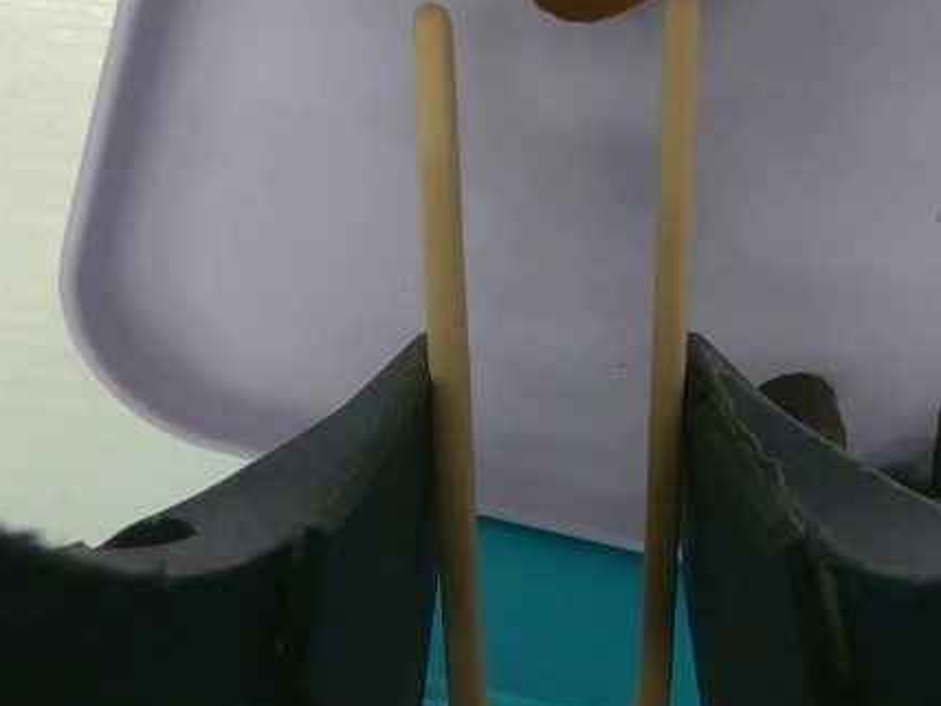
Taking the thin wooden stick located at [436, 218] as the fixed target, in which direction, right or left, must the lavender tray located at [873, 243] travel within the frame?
left
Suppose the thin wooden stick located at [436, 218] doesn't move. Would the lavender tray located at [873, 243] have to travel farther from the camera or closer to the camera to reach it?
closer
